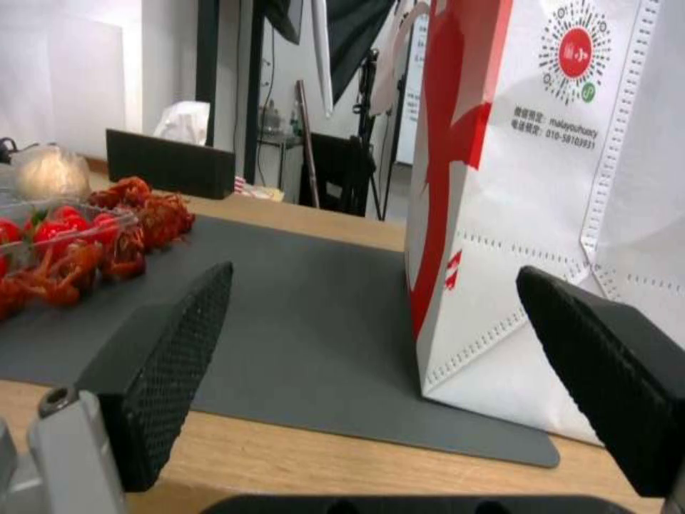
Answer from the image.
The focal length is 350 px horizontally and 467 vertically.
Say the depth of the point at (68,425). Answer: The point at (68,425) has a depth from the camera of 7 centimeters.
Tell me the distance from the camera to the bag at pixel (542,200). Answer: From where the picture was taken, the bag at pixel (542,200) is about 21 centimeters away.
Let me know the depth of the point at (193,343). Answer: From the viewpoint of this photo, the point at (193,343) is 10 centimeters away.
